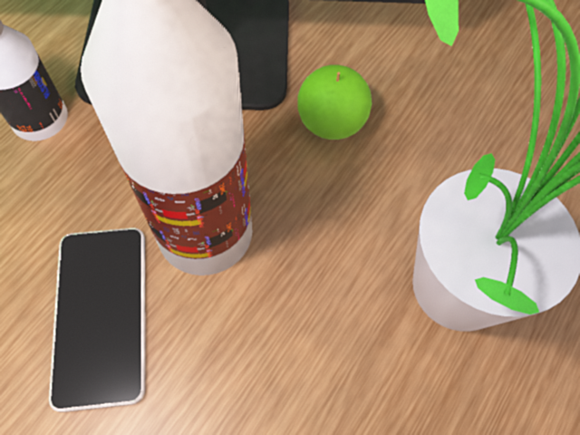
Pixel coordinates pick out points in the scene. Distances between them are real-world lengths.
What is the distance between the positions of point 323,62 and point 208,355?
33.5 centimetres

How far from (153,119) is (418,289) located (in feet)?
0.918

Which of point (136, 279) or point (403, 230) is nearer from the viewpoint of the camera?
point (136, 279)

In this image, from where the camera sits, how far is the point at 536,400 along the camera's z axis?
1.569 feet

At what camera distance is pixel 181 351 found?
0.489 m

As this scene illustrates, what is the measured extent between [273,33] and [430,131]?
0.202 metres

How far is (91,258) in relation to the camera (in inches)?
20.28

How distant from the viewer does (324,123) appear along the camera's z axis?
541 mm

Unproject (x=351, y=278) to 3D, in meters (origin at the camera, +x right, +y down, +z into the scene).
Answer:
(0.055, 0.055, 0.521)

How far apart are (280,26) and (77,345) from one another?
0.390m

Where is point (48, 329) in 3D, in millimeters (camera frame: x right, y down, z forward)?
(-207, 96, 495)

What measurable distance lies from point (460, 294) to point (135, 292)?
0.893ft

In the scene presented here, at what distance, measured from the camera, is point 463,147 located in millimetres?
585

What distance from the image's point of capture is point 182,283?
51.6 centimetres

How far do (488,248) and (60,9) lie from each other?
533 millimetres

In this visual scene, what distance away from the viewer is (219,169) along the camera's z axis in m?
0.375

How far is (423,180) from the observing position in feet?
1.860

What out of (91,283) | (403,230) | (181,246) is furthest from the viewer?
(403,230)

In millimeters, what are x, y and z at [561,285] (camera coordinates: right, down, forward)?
(192, 48, 409)

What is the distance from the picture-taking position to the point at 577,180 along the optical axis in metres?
0.317

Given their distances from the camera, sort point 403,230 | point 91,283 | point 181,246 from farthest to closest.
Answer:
point 403,230 > point 91,283 > point 181,246

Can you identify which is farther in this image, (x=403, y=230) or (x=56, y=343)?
(x=403, y=230)
